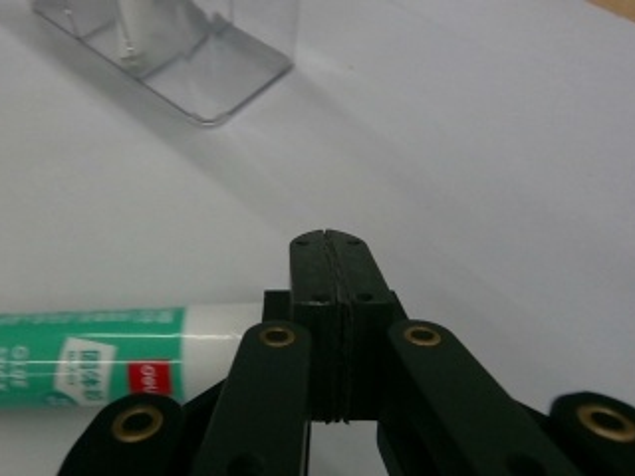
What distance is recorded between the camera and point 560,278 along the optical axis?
157 millimetres

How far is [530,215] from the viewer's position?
0.170m

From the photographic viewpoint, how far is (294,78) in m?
0.196

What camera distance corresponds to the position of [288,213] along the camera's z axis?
0.158 meters

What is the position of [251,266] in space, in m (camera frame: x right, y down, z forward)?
(-0.023, 0.010, 0.145)

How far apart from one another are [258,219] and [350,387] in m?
0.089

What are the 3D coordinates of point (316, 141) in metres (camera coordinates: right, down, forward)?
(-0.001, -0.039, 0.177)

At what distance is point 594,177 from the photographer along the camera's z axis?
0.604 ft

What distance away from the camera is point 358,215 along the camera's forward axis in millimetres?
161

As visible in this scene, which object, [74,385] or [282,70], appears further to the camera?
[282,70]

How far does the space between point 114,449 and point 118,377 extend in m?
0.054

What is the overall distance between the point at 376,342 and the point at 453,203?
0.348ft

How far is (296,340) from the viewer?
0.068m

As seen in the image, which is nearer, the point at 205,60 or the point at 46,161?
the point at 46,161

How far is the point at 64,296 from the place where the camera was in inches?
5.18

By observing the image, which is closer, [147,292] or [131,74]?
[147,292]

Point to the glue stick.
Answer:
[66,356]

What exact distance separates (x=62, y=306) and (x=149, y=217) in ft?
0.134
